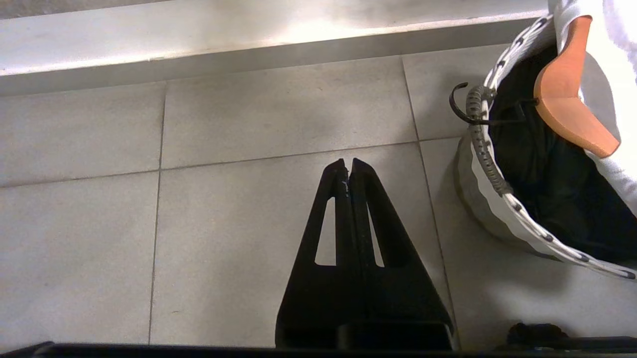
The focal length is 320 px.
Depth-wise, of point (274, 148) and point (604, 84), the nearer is point (604, 84).
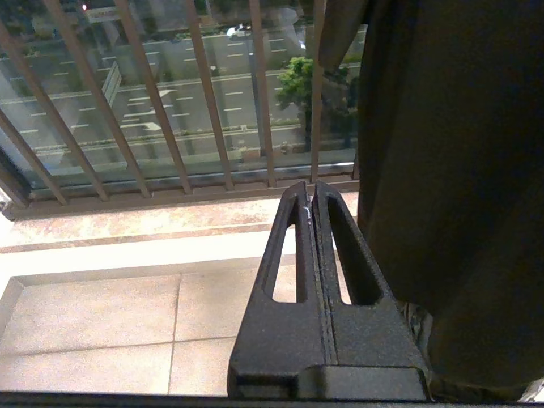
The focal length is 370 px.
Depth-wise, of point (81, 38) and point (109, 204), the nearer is point (81, 38).
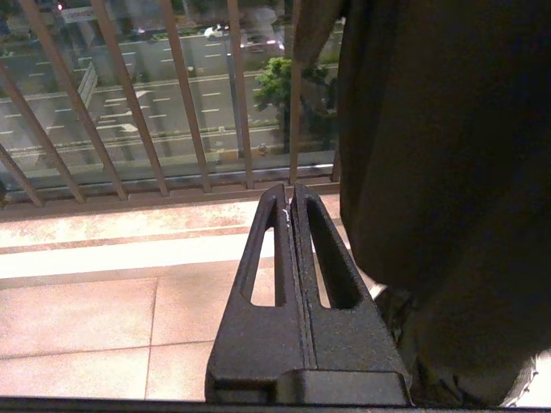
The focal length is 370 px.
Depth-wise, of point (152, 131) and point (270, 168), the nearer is point (152, 131).
